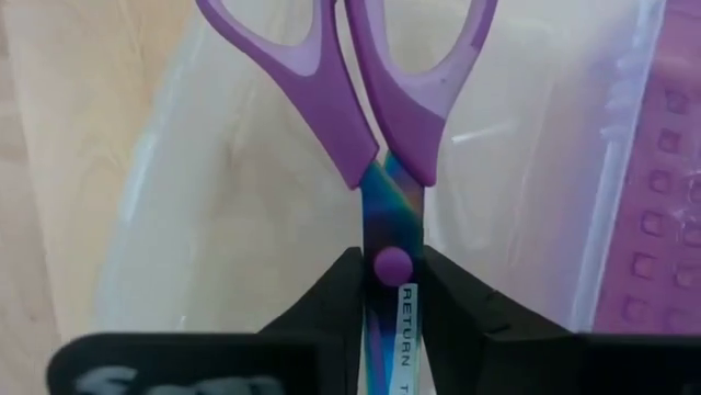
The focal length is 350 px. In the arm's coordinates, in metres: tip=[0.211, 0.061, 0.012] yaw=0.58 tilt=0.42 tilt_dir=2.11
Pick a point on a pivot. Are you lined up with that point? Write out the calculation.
Pivot: at (390, 264)
Spot straight below the gripper: (387, 259)
Offset right in the picture: about -0.002 m
Offset up in the picture: about 0.001 m
Picture right, in the arm's axes = (cos(yaw), sin(yaw)) = (cos(0.58), sin(0.58)) = (0.836, 0.548)
Picture up, in the arm's axes = (-sin(yaw), cos(yaw)) = (-0.548, 0.836)
Move = offset right * picture right + offset up * picture up = -0.002 * (0.836, 0.548) + 0.001 * (-0.548, 0.836) = (-0.002, 0.000) m
New position = tip + move = (0.211, 0.061) + (-0.002, 0.000) = (0.209, 0.061) m
Length of the move = sqrt((-0.002)^2 + 0.000^2) = 0.002 m
Lined up (within 0.02 m)? 0.002 < 0.02, so yes
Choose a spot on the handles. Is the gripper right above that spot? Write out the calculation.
Handles: at (326, 92)
Spot straight below the gripper: (387, 259)
Offset right in the picture: about -0.017 m
Offset up in the picture: about 0.042 m
Picture right, in the arm's axes = (cos(yaw), sin(yaw)) = (cos(0.58), sin(0.58)) = (0.836, 0.548)
Picture up, in the arm's axes = (-sin(yaw), cos(yaw)) = (-0.548, 0.836)
Move = offset right * picture right + offset up * picture up = -0.017 * (0.836, 0.548) + 0.042 * (-0.548, 0.836) = (-0.037, 0.026) m
New position = tip + move = (0.211, 0.061) + (-0.037, 0.026) = (0.174, 0.087) m
Length of the move = sqrt((-0.037)^2 + 0.026^2) = 0.045 m
Lined up (within 0.02 m)? 0.045 >= 0.02, so no
